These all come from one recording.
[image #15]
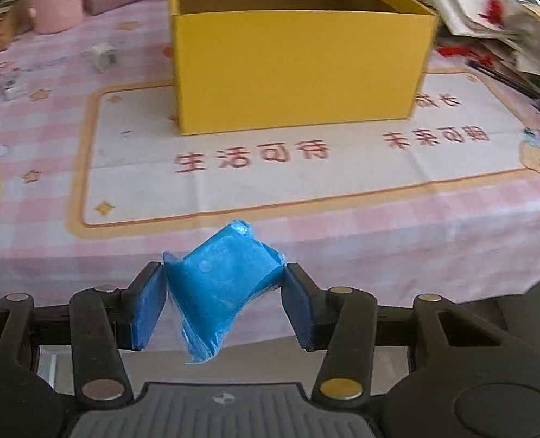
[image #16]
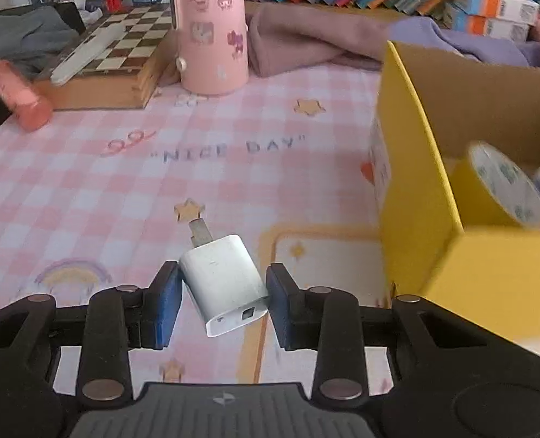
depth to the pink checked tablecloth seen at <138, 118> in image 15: 36.7 cm.
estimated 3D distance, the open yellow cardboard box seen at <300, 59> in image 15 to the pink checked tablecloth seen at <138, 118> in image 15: 16.6 cm.
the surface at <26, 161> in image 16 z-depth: 37.6 cm.
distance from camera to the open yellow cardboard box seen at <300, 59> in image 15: 31.9 cm.
